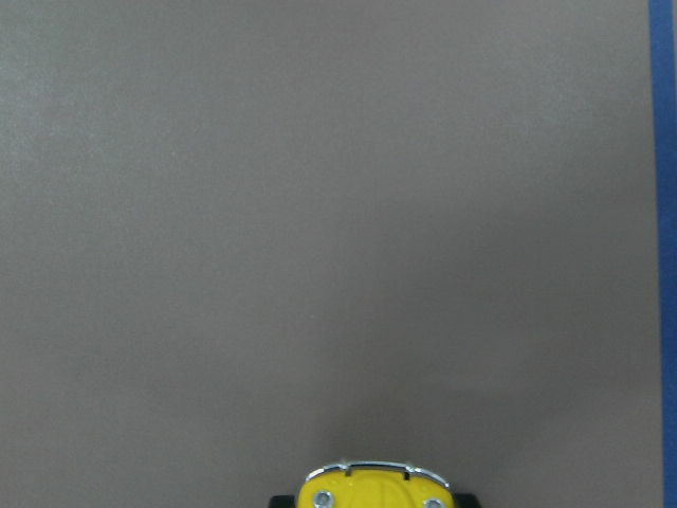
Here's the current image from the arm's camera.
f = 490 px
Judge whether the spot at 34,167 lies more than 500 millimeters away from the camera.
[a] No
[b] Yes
[a] No
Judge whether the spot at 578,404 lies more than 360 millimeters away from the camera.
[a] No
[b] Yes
[a] No
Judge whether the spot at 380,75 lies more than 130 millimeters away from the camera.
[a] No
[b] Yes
[b] Yes
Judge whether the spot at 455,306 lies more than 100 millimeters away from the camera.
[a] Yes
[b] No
[a] Yes
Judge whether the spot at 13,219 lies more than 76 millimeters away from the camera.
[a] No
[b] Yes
[b] Yes
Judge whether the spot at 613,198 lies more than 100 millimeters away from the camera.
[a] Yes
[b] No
[a] Yes
